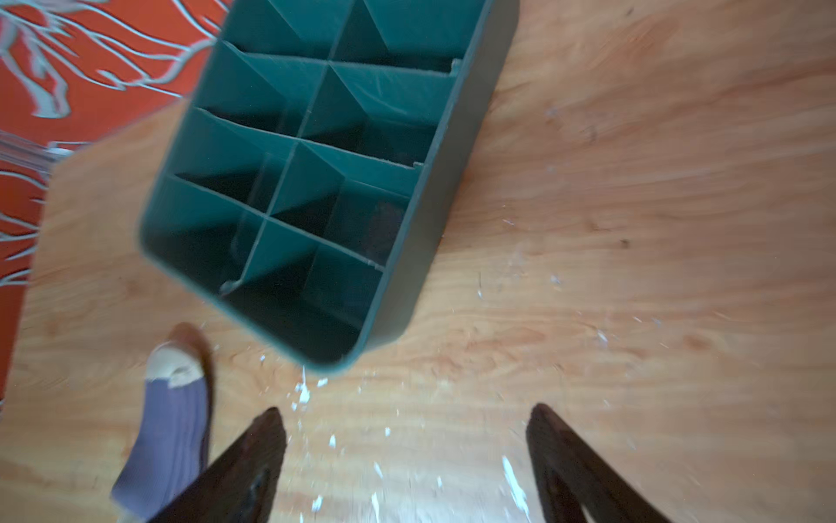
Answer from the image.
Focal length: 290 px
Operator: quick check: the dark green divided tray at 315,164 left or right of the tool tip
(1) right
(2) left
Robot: 2
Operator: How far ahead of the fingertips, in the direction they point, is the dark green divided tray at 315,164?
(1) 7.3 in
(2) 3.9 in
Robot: 1
